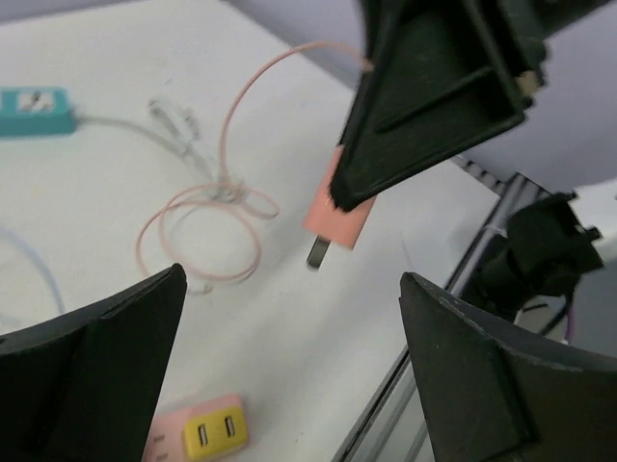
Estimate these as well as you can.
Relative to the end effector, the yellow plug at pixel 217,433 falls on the left.
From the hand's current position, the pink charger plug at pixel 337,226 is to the right.
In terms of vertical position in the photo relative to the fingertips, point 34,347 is further down.
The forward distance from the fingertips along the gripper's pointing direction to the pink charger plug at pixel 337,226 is 0.031m.
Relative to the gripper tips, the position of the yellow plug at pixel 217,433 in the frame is lower.
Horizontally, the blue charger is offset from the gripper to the left.
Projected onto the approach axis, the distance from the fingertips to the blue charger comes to 0.287m.
